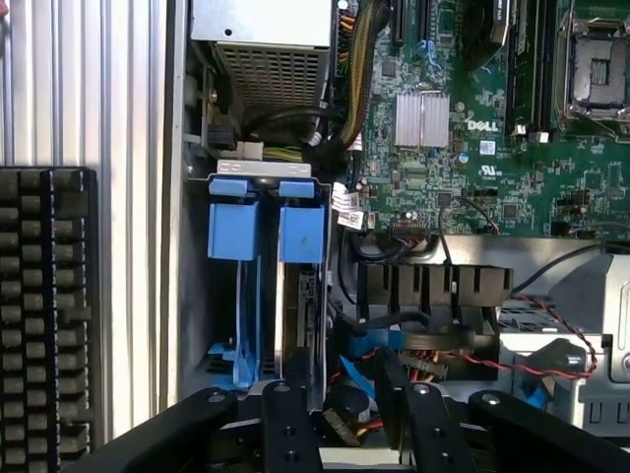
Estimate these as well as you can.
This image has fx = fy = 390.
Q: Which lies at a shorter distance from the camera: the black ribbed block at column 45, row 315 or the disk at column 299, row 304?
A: the disk
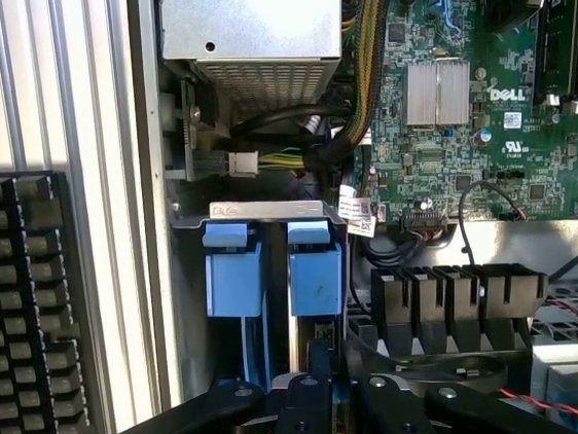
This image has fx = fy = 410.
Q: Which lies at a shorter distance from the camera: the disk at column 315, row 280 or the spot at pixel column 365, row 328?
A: the disk at column 315, row 280
